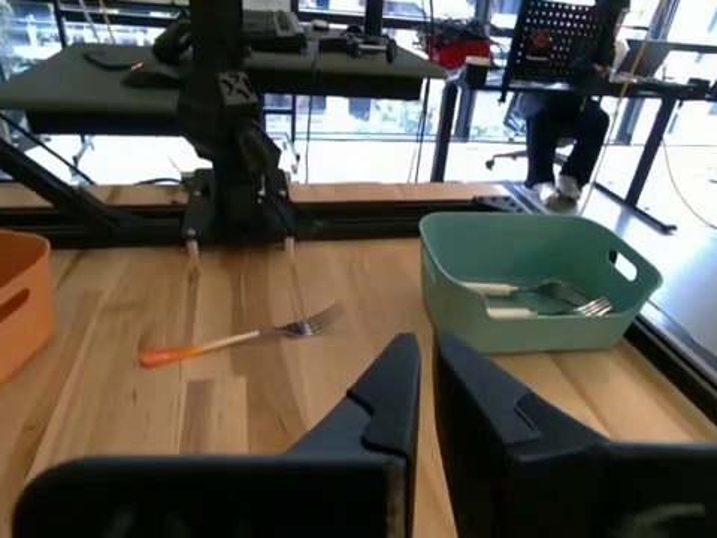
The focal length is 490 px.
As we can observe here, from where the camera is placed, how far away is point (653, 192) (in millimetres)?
3322

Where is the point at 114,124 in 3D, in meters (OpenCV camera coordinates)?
(-0.411, -0.244, 0.833)

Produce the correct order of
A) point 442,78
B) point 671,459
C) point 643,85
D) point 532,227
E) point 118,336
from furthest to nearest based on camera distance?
point 643,85
point 442,78
point 532,227
point 118,336
point 671,459

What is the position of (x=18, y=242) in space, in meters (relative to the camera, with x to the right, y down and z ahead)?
(-0.283, -0.022, 0.414)

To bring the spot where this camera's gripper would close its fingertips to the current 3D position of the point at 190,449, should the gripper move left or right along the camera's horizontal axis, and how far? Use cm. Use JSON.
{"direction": "left", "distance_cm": 12.8}

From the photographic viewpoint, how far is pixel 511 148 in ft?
11.325

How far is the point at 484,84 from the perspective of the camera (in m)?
2.190

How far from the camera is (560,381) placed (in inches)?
16.08

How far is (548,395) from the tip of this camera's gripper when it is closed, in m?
0.330

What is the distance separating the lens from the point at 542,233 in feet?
1.690

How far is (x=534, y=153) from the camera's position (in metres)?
2.722

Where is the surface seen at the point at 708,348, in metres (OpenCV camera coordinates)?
(1.421, 0.324, 1.885)

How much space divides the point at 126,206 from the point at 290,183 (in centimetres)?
23.3

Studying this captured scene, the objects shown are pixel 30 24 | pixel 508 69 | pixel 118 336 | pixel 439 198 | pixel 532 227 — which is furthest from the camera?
pixel 30 24

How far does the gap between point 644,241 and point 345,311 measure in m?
2.765

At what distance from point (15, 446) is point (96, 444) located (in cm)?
5.0

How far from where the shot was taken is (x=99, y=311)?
0.449 m

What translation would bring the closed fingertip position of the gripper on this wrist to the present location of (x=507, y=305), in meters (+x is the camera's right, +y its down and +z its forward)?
(0.138, 0.019, 0.383)

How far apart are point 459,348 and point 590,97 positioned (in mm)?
2747

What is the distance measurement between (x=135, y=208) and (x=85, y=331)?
215 mm

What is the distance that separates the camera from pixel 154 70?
3.030ft

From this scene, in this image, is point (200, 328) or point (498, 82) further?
point (498, 82)

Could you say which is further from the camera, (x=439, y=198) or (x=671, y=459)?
(x=439, y=198)

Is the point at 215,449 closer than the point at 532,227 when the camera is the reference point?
Yes

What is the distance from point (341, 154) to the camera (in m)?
3.255

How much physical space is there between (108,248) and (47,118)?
0.418m

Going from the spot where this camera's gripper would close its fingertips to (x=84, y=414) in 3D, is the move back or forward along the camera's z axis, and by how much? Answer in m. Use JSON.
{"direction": "forward", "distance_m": 0.240}
